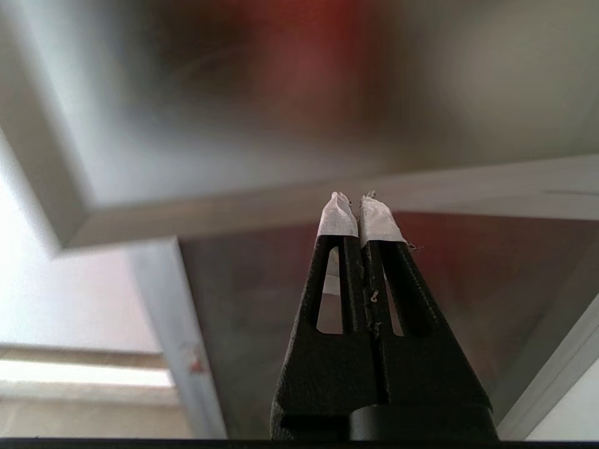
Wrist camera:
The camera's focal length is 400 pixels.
Q1. Is the surface at (x=254, y=277) nearer to the point the photo was taken from than the surface at (x=22, y=401)?
(a) No (b) Yes
A1. b

Q2. Is the surface at (x=516, y=358) nearer to the point the photo was taken from than the surface at (x=149, y=429)?
(a) Yes (b) No
A2. a

Q3. Is the surface at (x=145, y=388) nearer to the point the photo was taken from than the surface at (x=523, y=387)?
(a) No (b) Yes
A3. a

Q4. i need the depth for the surface at (x=18, y=335)
(a) 325.6cm (b) 105.2cm (c) 185.1cm
A4. b

Q5. Find the real distance, not the image one, between the surface at (x=523, y=387) and the surface at (x=149, y=429).
(a) 171.0cm (b) 96.6cm
A5. b

